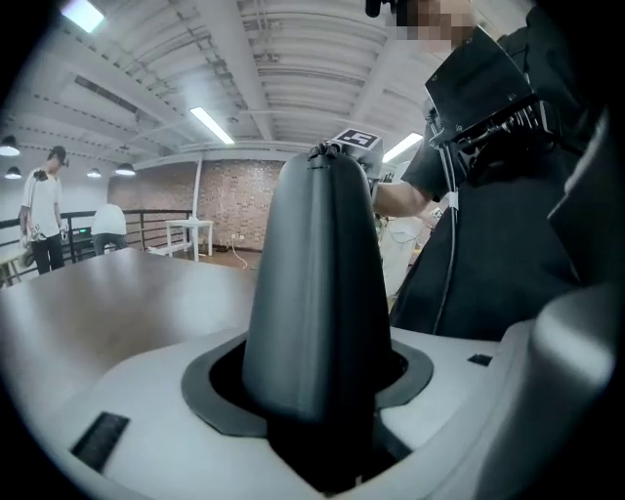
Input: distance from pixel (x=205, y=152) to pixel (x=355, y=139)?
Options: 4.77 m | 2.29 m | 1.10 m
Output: 4.77 m
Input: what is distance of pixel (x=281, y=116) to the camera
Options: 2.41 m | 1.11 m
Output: 2.41 m
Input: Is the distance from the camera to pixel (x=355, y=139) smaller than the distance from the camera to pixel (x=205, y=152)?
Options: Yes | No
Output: Yes
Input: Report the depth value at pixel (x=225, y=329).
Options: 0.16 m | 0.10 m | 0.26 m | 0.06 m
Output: 0.26 m
